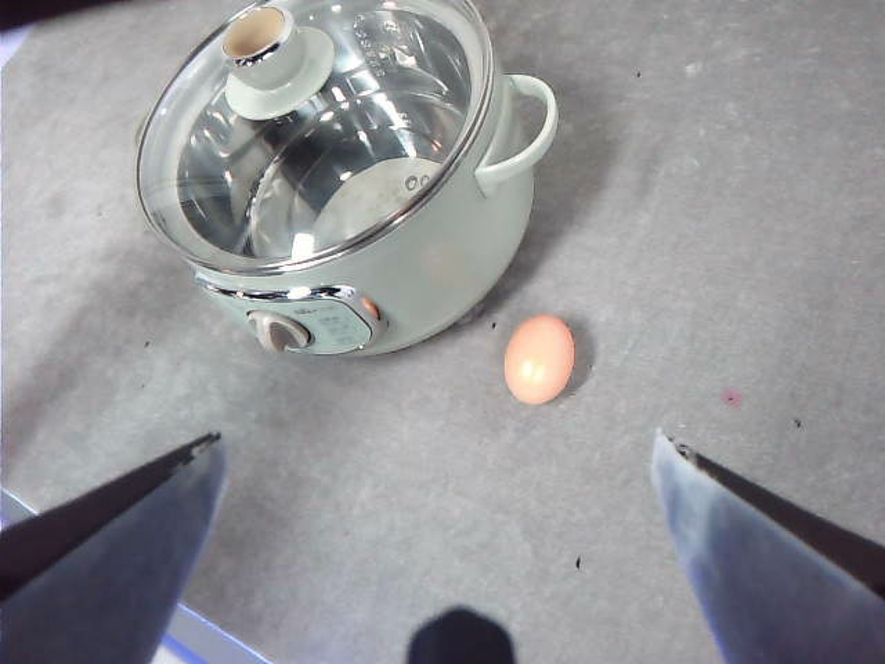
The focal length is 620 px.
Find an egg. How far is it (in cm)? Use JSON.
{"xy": [539, 358], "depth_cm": 37.6}
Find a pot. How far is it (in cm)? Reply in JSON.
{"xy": [457, 263], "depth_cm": 37.5}
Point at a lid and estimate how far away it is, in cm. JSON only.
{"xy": [318, 125], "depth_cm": 47.0}
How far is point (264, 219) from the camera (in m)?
0.469
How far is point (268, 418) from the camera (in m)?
0.458
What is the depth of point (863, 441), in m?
0.337
